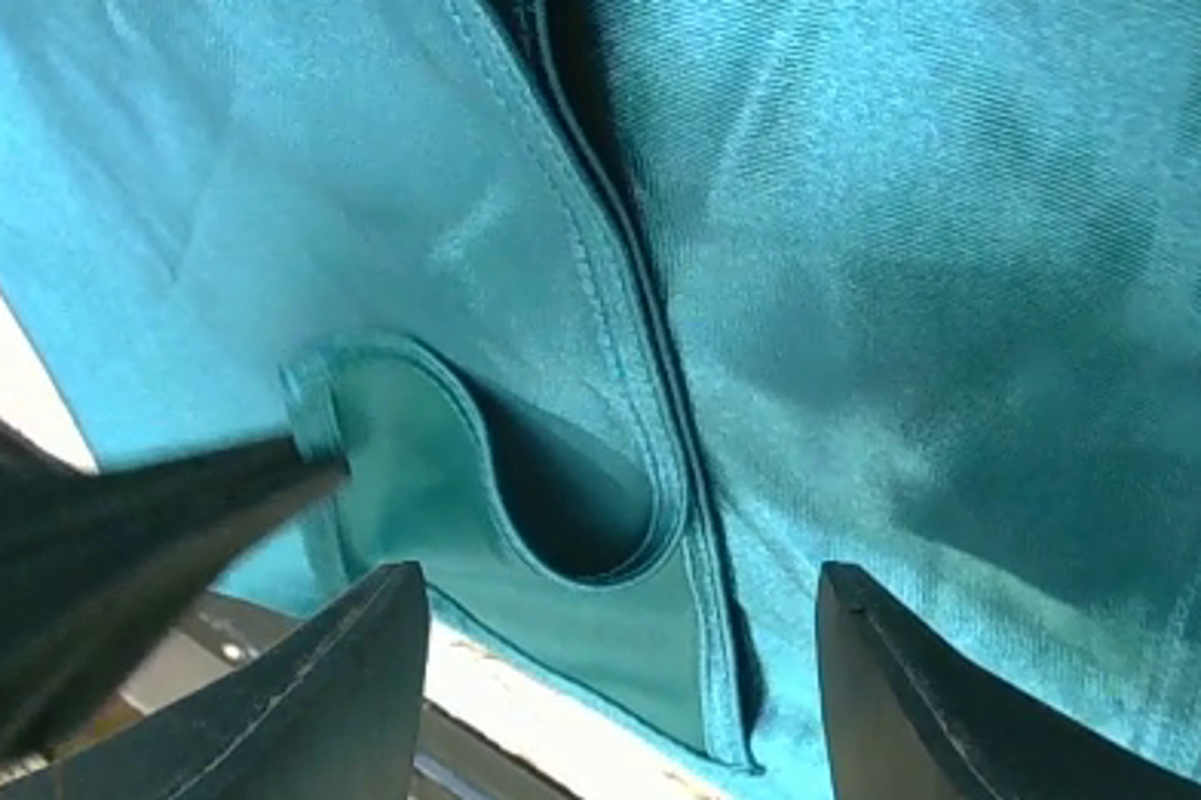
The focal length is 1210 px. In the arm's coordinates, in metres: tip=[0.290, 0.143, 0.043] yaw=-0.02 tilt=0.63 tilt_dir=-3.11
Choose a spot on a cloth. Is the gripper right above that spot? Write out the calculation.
Cloth: at (899, 133)
Where the gripper would land: (752, 433)
Gap right in the picture ≈ 0.014 m
Gap up in the picture ≈ 0.056 m
Picture right, in the arm's axes = (cos(yaw), sin(yaw)) = (cos(-0.02), sin(-0.02)) = (1.000, -0.020)
Picture up, in the arm's axes = (-sin(yaw), cos(yaw)) = (0.020, 1.000)
Move = gap right × picture right + gap up × picture up = 0.014 × (1.000, -0.020) + 0.056 × (0.020, 1.000) = (0.015, 0.056) m
Target = tip + move = (0.290, 0.143) + (0.015, 0.056) = (0.305, 0.199) m
Length of the move = √(0.015² + 0.056²) = 0.058 m
Lined up (within 0.02 m)? 0.058 ≥ 0.02, so no
